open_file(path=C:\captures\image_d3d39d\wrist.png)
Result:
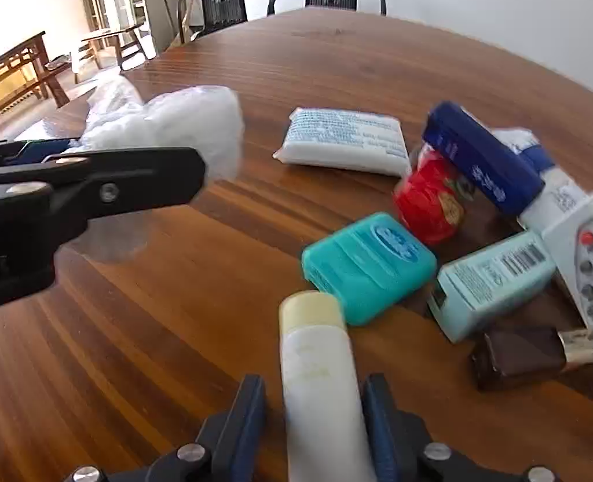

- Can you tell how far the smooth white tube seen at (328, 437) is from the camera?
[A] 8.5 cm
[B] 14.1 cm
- [A]
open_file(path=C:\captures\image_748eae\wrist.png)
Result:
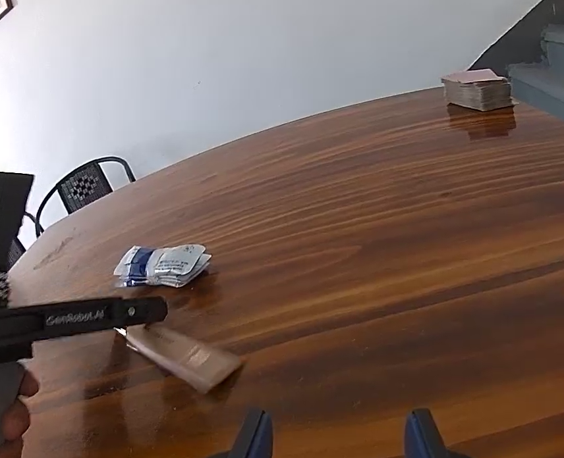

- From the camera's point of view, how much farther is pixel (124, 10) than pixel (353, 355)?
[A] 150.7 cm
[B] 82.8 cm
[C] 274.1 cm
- [A]
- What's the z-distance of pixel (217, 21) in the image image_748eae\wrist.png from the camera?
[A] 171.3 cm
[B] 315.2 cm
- [A]
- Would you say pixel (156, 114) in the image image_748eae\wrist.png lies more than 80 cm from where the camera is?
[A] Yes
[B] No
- [A]
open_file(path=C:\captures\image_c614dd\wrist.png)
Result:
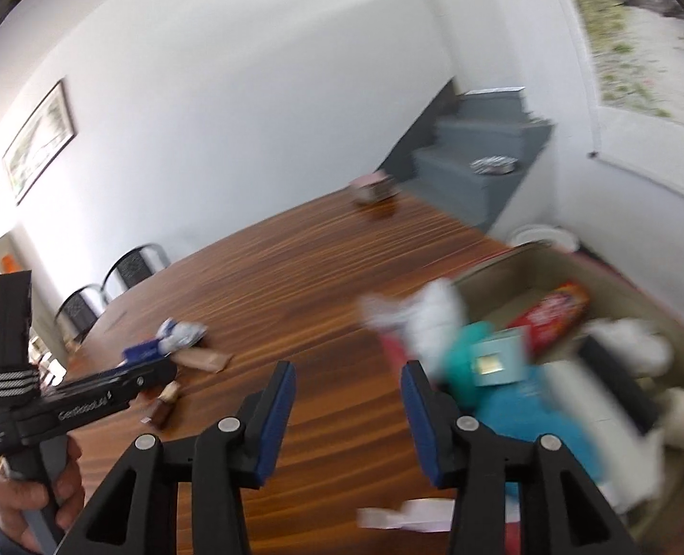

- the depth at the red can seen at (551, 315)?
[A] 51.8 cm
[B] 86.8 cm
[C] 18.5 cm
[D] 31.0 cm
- [C]
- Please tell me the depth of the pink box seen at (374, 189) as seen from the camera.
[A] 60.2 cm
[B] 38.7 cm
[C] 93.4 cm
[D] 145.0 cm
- [A]
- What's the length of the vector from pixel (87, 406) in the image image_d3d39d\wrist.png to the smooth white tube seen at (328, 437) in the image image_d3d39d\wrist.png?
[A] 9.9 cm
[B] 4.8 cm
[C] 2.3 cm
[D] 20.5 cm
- [A]
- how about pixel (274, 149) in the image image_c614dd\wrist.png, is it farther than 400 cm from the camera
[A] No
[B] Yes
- [A]
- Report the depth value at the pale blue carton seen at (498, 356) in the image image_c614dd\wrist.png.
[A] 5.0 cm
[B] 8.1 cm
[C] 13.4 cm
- [C]
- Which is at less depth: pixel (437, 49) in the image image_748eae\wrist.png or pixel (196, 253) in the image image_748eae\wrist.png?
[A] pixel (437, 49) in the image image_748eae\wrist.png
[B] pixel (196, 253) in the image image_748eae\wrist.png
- [B]
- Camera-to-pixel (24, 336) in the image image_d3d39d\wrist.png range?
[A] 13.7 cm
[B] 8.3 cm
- [A]
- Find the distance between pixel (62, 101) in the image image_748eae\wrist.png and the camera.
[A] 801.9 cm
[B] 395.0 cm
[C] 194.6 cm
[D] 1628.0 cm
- [C]
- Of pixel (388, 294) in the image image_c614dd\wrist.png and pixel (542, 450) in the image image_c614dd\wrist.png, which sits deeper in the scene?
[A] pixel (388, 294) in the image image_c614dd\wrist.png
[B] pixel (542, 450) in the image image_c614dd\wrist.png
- [A]
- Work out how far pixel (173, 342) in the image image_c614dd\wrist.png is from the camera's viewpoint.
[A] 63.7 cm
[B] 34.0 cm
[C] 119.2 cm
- [B]
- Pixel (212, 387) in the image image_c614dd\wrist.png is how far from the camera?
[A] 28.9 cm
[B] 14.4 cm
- [A]
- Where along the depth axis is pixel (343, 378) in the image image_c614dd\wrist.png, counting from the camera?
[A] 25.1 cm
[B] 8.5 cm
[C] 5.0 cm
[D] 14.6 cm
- [A]
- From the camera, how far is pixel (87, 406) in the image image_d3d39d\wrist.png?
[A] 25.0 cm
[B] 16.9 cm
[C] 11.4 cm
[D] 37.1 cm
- [C]
